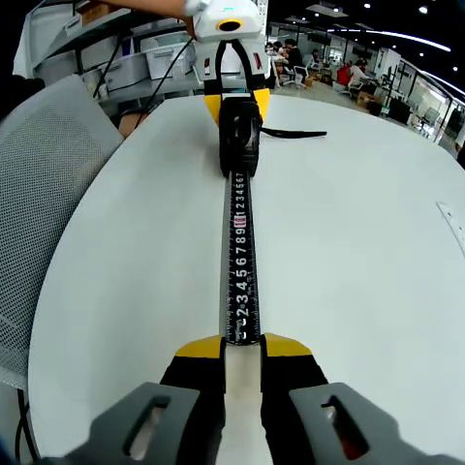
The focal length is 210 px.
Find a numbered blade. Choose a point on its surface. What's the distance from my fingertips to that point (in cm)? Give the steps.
Where the fingertips would meet: pixel (251, 332), depth ≈ 12.5 cm
Numbered blade: pixel (243, 331), depth ≈ 12.5 cm
Ahead = object depth − fingertip depth = 12.5 − 12.5 = 0.0 cm
Right of the fingertips ≈ -0.5 cm
Down from the fingertips ≈ -0.1 cm
Straight-line distance = √(ahead² + right² + down²) = √(0.0² + (-0.5)² + (-0.1)²) = 0.5 cm
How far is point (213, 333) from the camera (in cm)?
13.4
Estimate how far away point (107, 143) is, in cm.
28.1
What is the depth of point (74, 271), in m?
0.151
